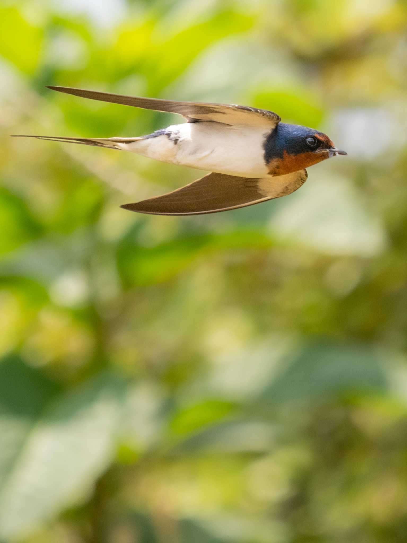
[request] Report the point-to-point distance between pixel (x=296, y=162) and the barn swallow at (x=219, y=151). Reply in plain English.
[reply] The distance is about 1.6 inches.
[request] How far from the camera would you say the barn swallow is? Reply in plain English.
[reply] The camera is 20.1 inches from the barn swallow.
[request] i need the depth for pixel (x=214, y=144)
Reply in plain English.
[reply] Around 20.3 inches.
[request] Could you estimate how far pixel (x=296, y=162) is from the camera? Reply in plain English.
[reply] Close to 20.3 inches.
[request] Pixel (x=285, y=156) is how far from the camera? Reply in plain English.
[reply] About 20.1 inches.
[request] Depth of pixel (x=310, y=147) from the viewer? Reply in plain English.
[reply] Roughly 20.5 inches from the viewpoint.
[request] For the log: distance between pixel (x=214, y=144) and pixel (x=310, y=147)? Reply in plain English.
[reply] ~2.0 inches
